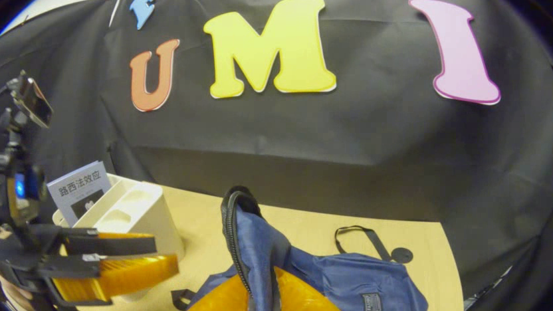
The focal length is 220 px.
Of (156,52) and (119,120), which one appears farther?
(119,120)

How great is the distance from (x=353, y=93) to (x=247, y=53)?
0.294 meters

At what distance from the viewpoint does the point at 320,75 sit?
47.9 centimetres

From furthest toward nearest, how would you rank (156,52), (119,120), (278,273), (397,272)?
1. (119,120)
2. (156,52)
3. (397,272)
4. (278,273)

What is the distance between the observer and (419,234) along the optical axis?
1.468ft

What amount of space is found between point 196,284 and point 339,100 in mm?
554

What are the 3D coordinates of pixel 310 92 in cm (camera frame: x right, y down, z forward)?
(8.2, -17.4, 50.0)

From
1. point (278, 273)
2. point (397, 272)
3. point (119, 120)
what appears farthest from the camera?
point (119, 120)

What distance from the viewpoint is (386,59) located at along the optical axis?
1.337 ft

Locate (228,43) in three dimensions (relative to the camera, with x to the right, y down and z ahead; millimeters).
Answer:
(-123, -367, 536)

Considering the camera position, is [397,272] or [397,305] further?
[397,272]

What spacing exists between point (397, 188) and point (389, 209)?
7.6 cm

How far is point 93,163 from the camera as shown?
15.81 inches

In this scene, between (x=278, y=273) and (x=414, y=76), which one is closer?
(x=278, y=273)

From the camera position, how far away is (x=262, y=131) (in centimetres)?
57.9

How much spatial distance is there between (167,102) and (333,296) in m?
0.772

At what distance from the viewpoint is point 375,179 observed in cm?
50.5

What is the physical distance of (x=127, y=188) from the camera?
0.436m

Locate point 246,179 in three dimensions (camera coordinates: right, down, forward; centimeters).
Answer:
(-8.7, 7.8, 64.5)

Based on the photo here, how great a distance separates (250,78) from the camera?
1.798ft

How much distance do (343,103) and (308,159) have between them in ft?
0.596

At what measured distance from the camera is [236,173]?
65.2 centimetres

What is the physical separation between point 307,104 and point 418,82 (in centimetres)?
27.8
